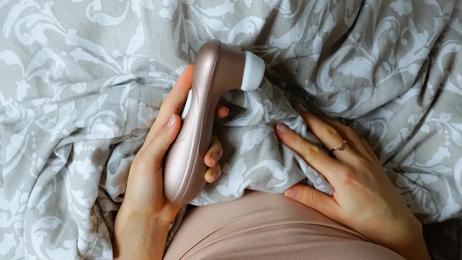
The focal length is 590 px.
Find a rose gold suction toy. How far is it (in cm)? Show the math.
Pixel: (202, 113)
Endpoints: (170, 201), (232, 47)
Size in pixels = √((232 - 170)² + (201 - 47)²) = 166 px
Actual size ≈ 15.4 cm
Distance from the camera = focal length · actual size / size in pixels = 590 · 15.4 / 166 = 54.7 cm
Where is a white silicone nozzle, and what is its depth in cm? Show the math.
Pixel: (252, 71)
Endpoints: (250, 90), (255, 54)
Size in pixels = √((255 - 250)² + (90 - 54)²) = 36 px
Actual size ≈ 3.3 cm
Distance from the camera = focal length · actual size / size in pixels = 590 · 3.3 / 36 = 54.1 cm
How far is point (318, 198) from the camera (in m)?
0.608
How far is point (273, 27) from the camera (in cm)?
55.9
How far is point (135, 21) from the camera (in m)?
0.565
